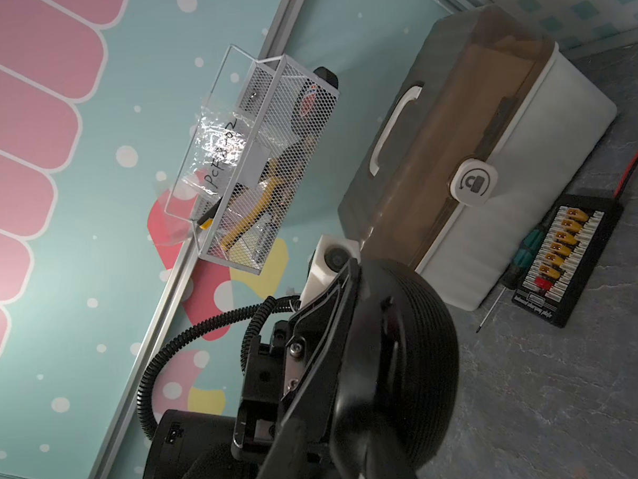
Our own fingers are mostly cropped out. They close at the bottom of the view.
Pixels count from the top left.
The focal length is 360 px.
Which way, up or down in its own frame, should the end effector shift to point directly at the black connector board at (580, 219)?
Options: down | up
down
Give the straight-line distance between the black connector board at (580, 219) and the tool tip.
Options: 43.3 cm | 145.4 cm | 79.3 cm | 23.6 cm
43.3 cm
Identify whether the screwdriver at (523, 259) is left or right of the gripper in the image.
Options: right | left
right
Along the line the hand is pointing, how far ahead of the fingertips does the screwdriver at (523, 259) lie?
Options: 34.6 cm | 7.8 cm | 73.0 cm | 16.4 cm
34.6 cm
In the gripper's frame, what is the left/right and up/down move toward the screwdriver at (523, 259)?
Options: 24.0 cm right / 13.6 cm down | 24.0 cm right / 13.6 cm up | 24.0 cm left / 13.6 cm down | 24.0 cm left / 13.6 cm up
24.0 cm right / 13.6 cm down
